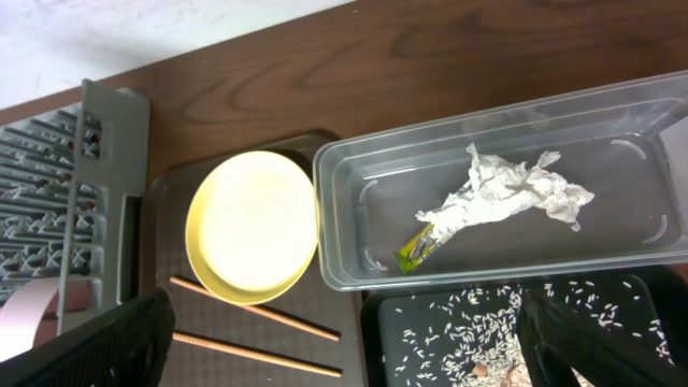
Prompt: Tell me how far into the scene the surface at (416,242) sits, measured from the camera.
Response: 34.3 centimeters.

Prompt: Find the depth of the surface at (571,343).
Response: 7.8 centimeters.

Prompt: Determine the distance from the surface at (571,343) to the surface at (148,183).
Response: 55.0 centimeters.

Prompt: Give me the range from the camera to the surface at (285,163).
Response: 43.1 centimeters.

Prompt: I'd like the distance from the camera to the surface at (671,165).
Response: 30.9 centimeters.

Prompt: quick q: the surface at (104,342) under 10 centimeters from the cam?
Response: Yes.

